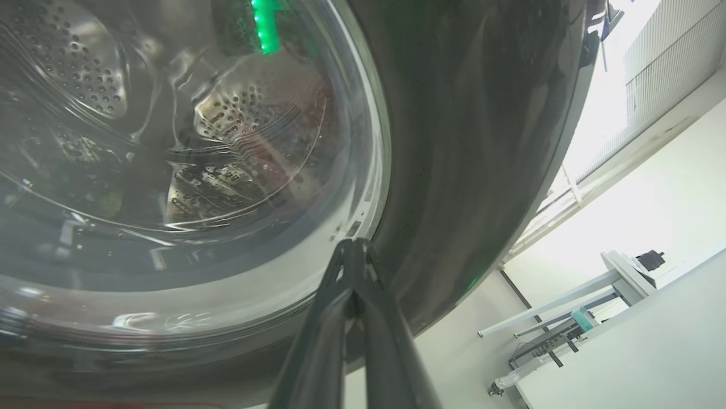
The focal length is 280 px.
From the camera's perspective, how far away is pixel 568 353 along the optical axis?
1178 millimetres

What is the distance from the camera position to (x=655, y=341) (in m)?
0.991

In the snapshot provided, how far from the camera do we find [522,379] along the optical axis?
4.114 feet
